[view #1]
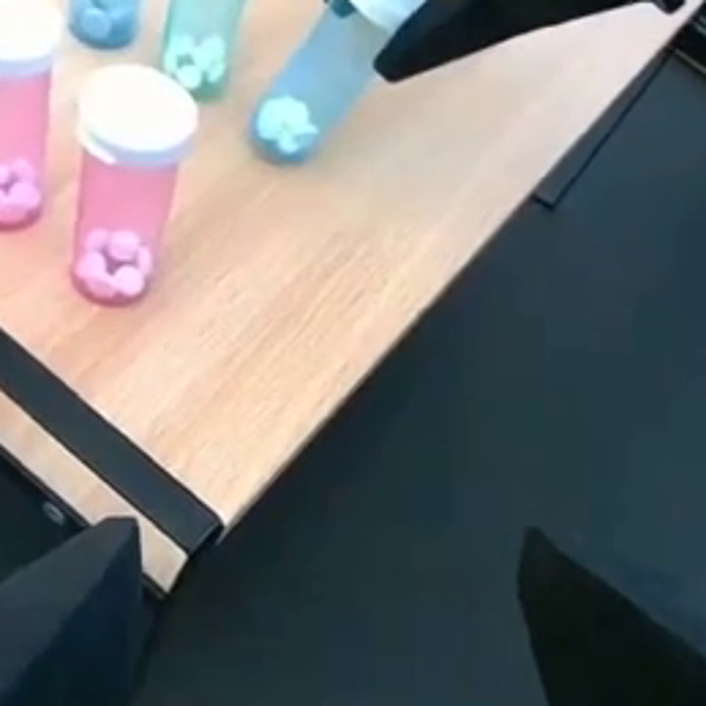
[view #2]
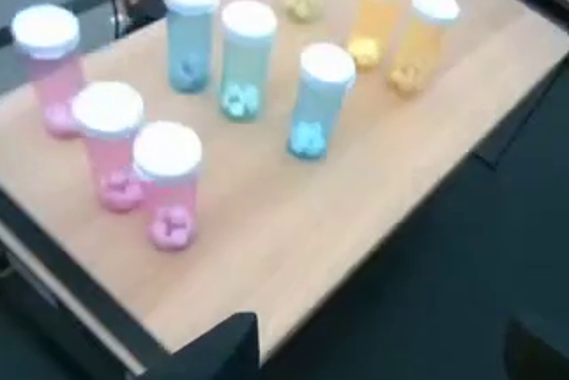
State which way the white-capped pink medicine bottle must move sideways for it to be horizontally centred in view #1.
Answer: right
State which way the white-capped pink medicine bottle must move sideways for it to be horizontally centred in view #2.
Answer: right
